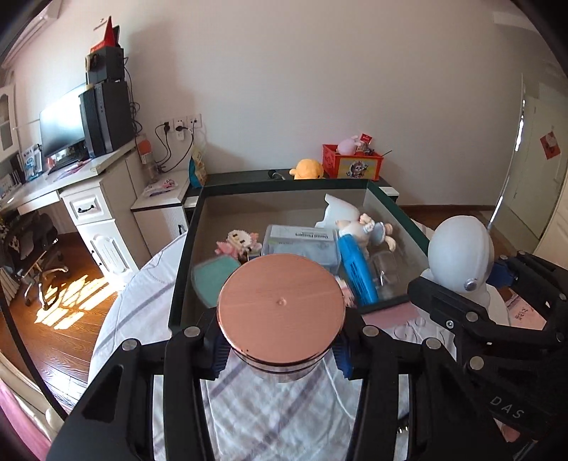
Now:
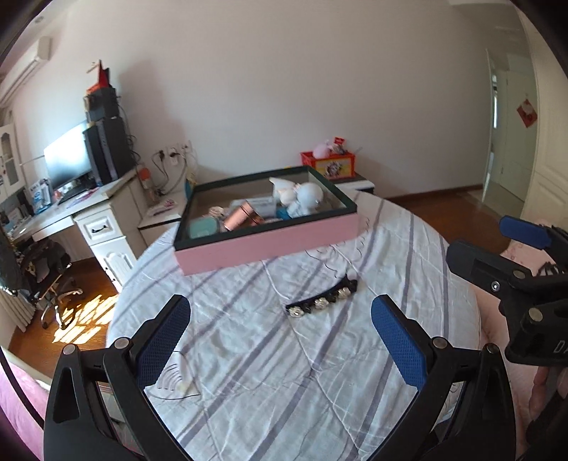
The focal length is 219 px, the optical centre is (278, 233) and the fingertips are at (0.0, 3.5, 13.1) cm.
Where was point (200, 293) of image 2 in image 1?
[223, 405]
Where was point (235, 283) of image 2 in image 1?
[280, 393]
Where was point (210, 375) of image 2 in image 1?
out of view
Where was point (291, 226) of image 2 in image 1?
[378, 310]
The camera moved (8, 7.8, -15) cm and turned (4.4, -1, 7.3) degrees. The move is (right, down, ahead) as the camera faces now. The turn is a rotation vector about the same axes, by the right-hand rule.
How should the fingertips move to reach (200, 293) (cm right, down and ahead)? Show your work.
Same point in image 1: (223, 405)
Lens distortion: too large to triangulate
Estimated depth ≈ 27.7 cm
Right of the camera ≈ -10.6 cm
Down from the camera ≈ 8.2 cm
Offset = (right, down, depth) − fingertips = (-10.6, 8.2, 27.7) − (0.0, 3.5, 13.1) = (-10.6, 4.7, 14.6) cm
Between the fingers? no
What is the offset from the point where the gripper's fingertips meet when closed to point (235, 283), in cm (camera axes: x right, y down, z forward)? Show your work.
Same point in image 1: (280, 393)
Lens distortion: too large to triangulate
Estimated depth ≈ 28.9 cm
Right of the camera ≈ -5.8 cm
Down from the camera ≈ 6.8 cm
Offset = (right, down, depth) − fingertips = (-5.8, 6.8, 28.9) − (0.0, 3.5, 13.1) = (-5.8, 3.3, 15.8) cm
Between the fingers? no
